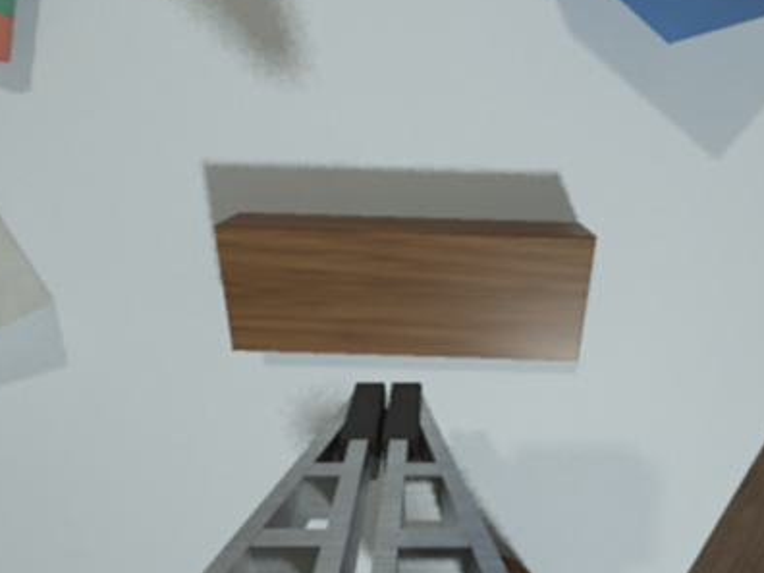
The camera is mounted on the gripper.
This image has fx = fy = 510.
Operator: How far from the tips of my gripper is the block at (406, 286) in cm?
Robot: approximately 7.5 centimeters
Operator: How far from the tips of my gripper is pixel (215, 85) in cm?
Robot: approximately 13.7 centimeters
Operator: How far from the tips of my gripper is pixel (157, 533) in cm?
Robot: approximately 21.6 centimeters
